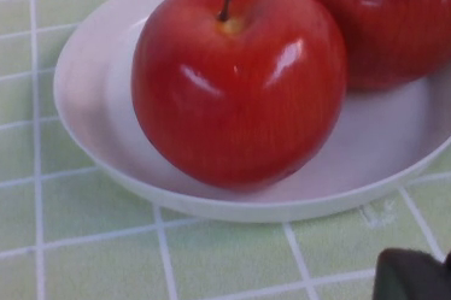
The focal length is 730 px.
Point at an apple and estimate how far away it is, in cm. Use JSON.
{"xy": [238, 84], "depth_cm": 24.3}
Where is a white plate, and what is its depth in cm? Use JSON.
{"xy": [388, 134], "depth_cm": 30.9}
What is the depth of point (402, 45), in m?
0.292
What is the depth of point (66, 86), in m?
0.339
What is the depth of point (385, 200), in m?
0.286
